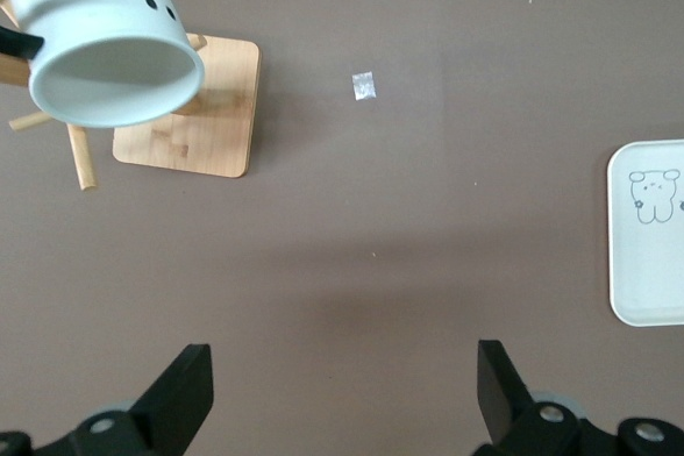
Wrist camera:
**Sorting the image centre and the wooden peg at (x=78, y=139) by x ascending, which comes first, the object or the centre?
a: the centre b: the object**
b

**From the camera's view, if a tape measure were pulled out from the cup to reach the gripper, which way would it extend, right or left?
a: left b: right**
b

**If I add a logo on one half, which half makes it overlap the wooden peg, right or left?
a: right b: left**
b

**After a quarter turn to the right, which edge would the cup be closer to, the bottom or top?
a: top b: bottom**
a

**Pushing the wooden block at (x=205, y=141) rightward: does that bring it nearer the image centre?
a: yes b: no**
a

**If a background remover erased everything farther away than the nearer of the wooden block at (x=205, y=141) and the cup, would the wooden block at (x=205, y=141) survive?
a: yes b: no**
b

